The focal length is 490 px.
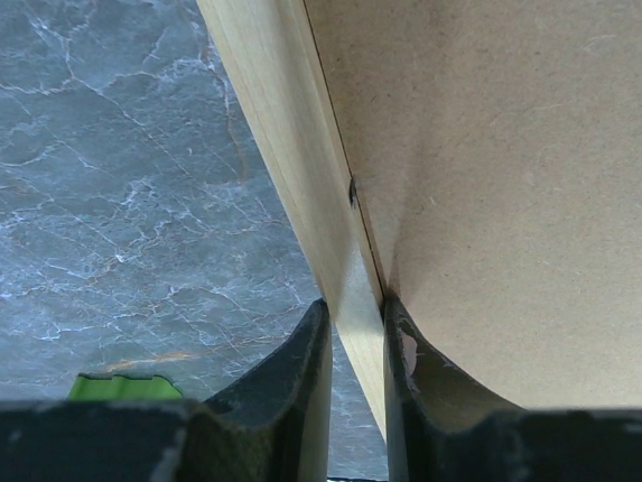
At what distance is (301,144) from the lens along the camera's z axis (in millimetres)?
104

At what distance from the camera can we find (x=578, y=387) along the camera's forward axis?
0.606ft

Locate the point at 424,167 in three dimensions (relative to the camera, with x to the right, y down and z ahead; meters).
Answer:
(0.025, -0.018, 0.115)

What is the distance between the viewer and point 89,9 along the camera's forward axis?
0.099 metres

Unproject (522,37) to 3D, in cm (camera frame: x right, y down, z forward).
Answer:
(3.8, -3.8, 8.8)

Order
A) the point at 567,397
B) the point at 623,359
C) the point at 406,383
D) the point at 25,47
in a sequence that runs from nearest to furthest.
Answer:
the point at 406,383 < the point at 25,47 < the point at 623,359 < the point at 567,397

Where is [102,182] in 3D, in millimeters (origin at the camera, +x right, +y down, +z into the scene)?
(-58, -16, 136)

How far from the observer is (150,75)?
10.8 cm

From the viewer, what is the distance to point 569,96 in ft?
0.312

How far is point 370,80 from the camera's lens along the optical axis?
10.0 centimetres

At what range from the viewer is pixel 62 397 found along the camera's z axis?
0.269 meters

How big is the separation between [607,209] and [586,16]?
0.052 m

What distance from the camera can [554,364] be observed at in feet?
0.572

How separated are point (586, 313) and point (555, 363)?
0.034 m

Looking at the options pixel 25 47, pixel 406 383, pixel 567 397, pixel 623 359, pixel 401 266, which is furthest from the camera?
pixel 567 397

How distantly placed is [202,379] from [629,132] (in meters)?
0.196

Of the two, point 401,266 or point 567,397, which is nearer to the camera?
point 401,266

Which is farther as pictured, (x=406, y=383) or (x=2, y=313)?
(x=2, y=313)

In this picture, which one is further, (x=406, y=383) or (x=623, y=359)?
(x=623, y=359)

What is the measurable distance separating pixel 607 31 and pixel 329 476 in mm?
310

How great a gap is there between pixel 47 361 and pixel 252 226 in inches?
6.07

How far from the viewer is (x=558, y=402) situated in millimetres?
197

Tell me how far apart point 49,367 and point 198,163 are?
0.169 m
